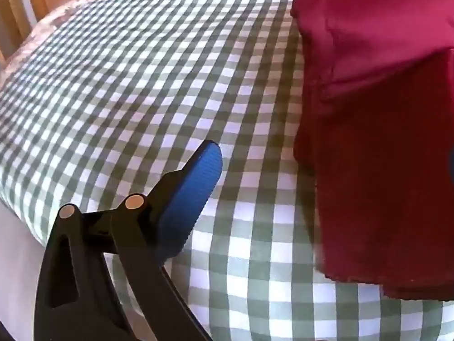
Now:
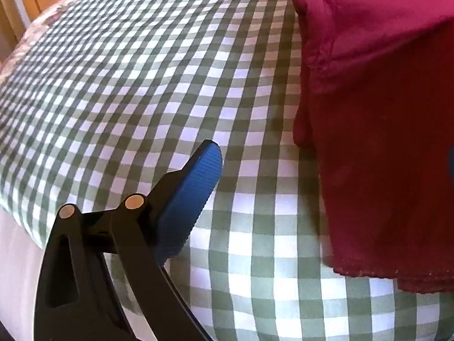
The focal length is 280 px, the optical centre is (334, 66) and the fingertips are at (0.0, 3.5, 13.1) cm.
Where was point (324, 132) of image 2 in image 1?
[322, 149]
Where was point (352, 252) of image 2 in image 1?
[343, 259]
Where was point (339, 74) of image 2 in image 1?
[338, 97]
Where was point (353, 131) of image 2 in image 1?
[349, 150]
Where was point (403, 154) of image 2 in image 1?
[393, 174]
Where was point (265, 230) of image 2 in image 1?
[263, 237]
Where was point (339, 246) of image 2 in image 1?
[331, 253]
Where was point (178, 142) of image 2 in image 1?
[184, 151]
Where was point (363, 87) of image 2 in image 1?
[359, 110]
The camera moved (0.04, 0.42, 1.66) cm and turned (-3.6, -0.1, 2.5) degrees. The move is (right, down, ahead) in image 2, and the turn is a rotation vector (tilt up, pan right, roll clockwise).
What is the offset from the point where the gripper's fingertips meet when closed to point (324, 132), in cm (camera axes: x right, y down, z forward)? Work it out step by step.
Same point in image 1: (322, 149)
Lens distortion: small
With the camera's turn undone = (322, 149) rotated by (3.6, 0.1, -2.5) degrees = (326, 131)
Disparity in x = 326 - 324 = 2 px, too small to triangulate
Estimated depth ≈ 19.9 cm
Right of the camera = (x - centre x) * depth / focal length = (324 - 334) * 19.9 / 280 = -0.7 cm
Down from the camera = (y - centre y) * depth / focal length = (132 - 66) * 19.9 / 280 = 4.7 cm
From the fingertips = (right, down, depth) - fingertips = (-0.7, 4.7, 19.9) - (0.0, 3.5, 13.1) = (-0.7, 1.2, 6.8) cm
Between the fingers? no
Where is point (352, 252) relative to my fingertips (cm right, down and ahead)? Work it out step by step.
Same point in image 1: (343, 259)
Lens distortion: too large to triangulate
Estimated depth ≈ 13.6 cm
Right of the camera ≈ 1.0 cm
Down from the camera ≈ 10.8 cm
From the fingertips = (right, down, depth) - fingertips = (1.0, 10.8, 13.6) - (0.0, 3.5, 13.1) = (1.0, 7.3, 0.5) cm
Between the fingers? no
